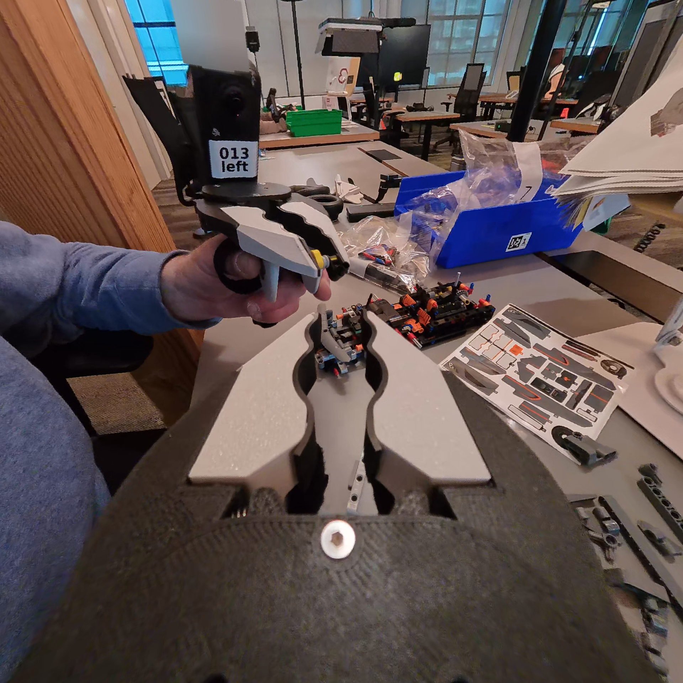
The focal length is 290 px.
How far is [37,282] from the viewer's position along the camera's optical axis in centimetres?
29.1

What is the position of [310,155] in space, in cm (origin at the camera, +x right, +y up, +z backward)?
(-14.9, 89.2, -137.3)

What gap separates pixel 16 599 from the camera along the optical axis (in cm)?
17.6

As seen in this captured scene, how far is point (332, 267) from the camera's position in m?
0.167

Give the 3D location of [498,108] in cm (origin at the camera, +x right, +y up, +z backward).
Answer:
(273.9, 405.8, -498.6)

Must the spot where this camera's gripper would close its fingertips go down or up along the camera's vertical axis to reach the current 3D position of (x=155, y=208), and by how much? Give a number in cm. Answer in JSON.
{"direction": "up", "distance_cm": 27.1}

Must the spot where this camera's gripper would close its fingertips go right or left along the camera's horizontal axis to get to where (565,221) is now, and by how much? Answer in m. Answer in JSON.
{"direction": "right", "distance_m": 0.289}

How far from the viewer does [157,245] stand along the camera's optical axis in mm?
596

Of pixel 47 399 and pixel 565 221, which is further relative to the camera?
pixel 565 221

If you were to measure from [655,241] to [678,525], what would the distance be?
2994mm

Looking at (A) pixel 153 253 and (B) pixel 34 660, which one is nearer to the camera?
(B) pixel 34 660

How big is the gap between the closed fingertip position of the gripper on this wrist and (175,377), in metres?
0.729

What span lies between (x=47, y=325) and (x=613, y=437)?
1.964 ft

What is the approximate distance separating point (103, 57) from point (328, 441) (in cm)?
532.8

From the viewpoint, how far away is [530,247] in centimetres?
51.8

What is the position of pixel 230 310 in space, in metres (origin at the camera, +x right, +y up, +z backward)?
(-0.111, 0.031, -0.287)

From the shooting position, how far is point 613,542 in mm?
202

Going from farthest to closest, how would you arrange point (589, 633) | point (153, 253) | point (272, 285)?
point (153, 253), point (272, 285), point (589, 633)

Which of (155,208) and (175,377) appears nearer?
(155,208)

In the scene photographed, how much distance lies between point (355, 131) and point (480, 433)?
6.704 ft

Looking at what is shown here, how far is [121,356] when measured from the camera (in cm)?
35.4

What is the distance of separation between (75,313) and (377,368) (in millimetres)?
394

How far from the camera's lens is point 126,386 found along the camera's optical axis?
4.380 ft

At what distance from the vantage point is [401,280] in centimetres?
45.0

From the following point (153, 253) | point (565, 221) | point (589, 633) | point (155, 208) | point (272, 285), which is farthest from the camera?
point (155, 208)

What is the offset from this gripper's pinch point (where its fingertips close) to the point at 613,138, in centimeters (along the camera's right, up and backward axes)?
(30.3, 21.3, -16.8)

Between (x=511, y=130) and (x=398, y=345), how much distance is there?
110.7cm
